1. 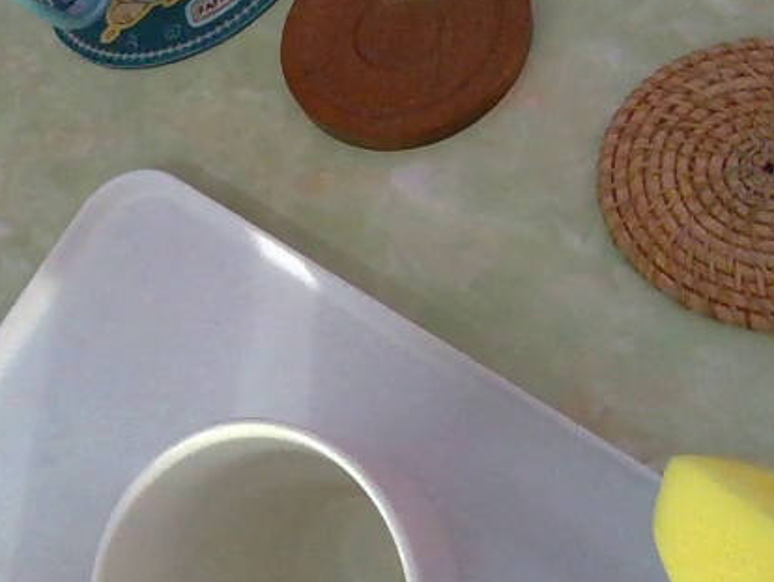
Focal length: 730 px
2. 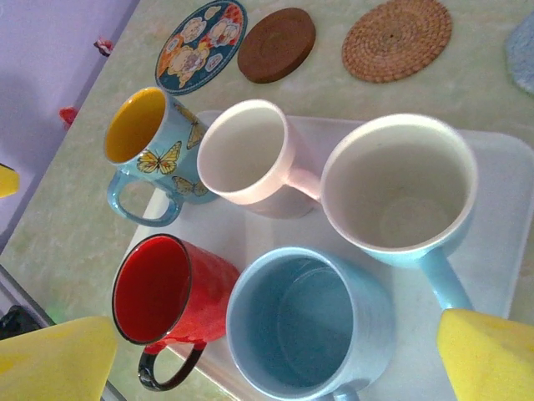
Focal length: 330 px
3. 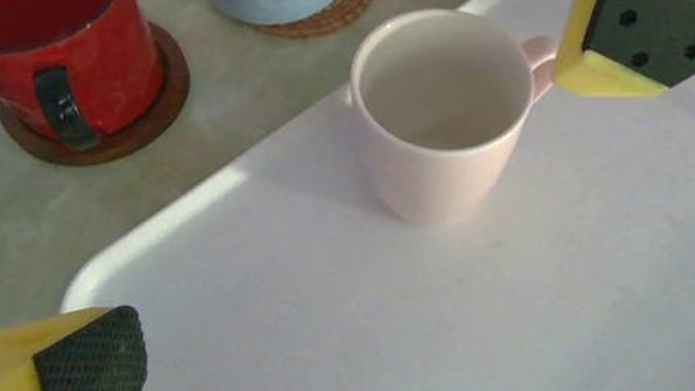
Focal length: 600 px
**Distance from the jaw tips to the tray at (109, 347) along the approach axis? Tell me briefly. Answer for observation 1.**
It's 7.8 inches.

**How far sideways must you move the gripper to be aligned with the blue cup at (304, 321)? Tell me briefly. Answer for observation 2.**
Maybe 1.1 inches to the right.

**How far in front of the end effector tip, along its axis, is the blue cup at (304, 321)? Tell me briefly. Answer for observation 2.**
Around 5.4 inches forward.

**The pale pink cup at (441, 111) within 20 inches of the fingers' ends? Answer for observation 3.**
yes

